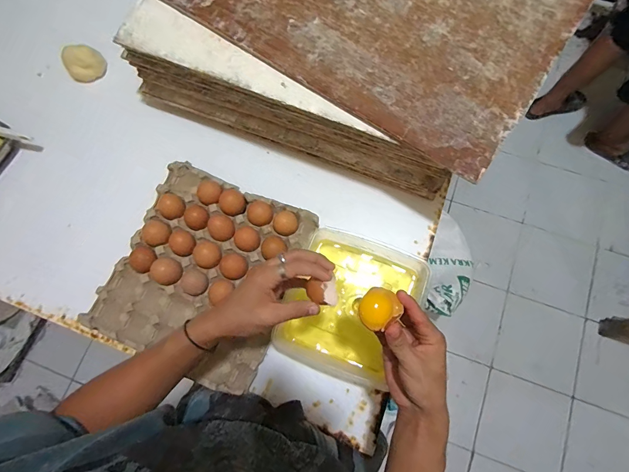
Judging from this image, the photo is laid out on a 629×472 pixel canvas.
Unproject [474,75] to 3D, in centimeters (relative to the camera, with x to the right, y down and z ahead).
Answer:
(23.1, -23.2, 47.9)

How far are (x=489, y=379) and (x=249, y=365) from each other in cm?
109.4

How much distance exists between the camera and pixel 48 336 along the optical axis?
1428 millimetres

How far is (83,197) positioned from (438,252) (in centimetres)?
108.7

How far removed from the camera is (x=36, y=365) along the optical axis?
55.54 inches

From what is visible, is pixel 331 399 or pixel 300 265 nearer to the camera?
pixel 300 265

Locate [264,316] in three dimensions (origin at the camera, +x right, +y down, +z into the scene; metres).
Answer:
(-0.052, 0.085, 0.359)

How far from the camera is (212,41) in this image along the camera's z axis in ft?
1.720

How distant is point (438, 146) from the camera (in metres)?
0.455

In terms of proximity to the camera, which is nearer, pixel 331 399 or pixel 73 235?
pixel 331 399

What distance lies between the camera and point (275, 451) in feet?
1.224

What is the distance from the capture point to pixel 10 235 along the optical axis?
770 mm

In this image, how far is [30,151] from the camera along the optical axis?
707mm

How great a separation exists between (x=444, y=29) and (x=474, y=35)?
45 mm

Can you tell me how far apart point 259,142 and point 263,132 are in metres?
0.039

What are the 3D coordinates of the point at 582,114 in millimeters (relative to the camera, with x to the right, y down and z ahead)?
(1178, -535, 1455)

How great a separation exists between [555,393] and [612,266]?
0.530 metres

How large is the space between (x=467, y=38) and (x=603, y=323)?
1.281 meters

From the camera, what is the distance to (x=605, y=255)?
129.8 cm

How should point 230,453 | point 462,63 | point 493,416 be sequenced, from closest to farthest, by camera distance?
point 230,453, point 462,63, point 493,416

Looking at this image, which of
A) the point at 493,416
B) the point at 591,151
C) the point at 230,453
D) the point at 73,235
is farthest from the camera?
the point at 591,151

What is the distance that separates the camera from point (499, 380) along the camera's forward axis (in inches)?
49.92

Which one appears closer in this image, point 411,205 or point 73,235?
point 411,205
